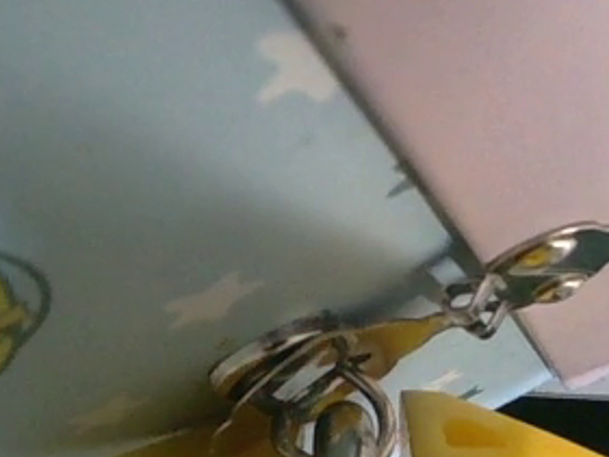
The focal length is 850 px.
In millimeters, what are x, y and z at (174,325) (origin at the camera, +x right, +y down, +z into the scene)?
(-10, 8, 70)

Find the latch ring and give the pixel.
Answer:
(382, 410)

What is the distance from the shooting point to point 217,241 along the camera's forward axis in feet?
0.203

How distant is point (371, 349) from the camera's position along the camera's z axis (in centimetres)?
7.9

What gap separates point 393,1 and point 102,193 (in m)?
0.022

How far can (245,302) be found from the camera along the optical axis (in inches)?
2.73

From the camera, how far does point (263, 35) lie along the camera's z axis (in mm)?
48

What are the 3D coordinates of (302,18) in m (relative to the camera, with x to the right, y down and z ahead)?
(0.000, -0.012, 0.047)

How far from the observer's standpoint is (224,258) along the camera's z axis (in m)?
0.064

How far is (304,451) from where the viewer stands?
76 mm

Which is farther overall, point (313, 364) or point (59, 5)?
point (313, 364)

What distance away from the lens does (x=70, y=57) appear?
4.5 centimetres

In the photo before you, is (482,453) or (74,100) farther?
(482,453)

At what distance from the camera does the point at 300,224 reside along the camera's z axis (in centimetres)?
6.2

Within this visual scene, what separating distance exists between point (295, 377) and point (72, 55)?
40 millimetres
